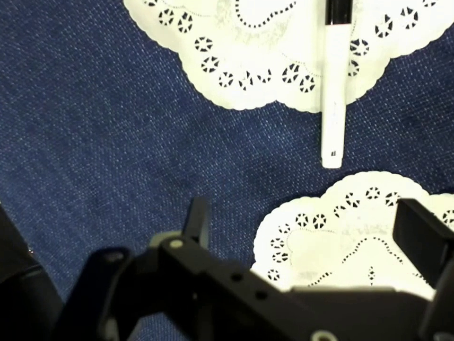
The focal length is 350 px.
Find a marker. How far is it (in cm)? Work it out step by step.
Position in the image: (329, 119)
Edge pixels: (321, 83), (345, 84)
Size in the image = sqrt((345 - 321)^2 + (84 - 83)^2) = 24 px
Real size: about 1.7 cm
Distance = focal length * real size / size in the image = 350 * 1.7 / 24 = 24.8 cm
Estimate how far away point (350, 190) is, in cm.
28.5
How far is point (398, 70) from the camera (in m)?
0.25
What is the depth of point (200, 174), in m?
0.30
